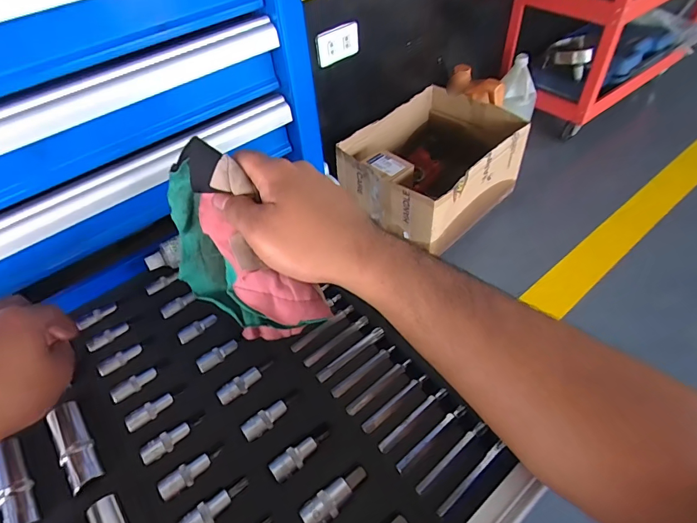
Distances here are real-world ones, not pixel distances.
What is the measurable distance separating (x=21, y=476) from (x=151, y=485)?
0.103 metres

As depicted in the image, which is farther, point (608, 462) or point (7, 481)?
point (7, 481)

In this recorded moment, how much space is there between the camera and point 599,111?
4.247 feet

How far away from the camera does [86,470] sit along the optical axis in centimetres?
32.5

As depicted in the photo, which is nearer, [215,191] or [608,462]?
[608,462]

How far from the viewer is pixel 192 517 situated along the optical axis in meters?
0.298

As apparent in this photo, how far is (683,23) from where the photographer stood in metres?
1.497

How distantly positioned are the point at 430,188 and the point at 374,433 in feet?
3.942

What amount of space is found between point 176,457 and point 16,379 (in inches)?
4.85

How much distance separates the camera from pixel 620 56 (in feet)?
4.814

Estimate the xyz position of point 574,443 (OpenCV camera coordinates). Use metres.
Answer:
(0.122, 0.098, 0.232)

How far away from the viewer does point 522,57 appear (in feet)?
4.435

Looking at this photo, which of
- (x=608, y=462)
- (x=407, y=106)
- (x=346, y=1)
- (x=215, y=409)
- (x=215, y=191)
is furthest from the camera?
(x=407, y=106)

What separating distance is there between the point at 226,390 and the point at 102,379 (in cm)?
11.5

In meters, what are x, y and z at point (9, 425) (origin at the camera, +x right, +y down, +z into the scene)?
(-0.222, 0.108, 0.282)

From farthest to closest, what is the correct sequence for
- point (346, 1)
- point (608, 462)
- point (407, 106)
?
point (407, 106) → point (346, 1) → point (608, 462)

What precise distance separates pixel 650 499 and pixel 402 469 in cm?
15.1

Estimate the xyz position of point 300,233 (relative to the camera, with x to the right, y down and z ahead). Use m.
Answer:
(-0.031, -0.018, 0.273)

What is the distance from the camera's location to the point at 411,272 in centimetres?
26.2

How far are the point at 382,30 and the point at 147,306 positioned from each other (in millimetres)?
980

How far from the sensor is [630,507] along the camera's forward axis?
22.6 centimetres

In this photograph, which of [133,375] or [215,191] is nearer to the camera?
[215,191]

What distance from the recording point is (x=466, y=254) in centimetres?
146.3
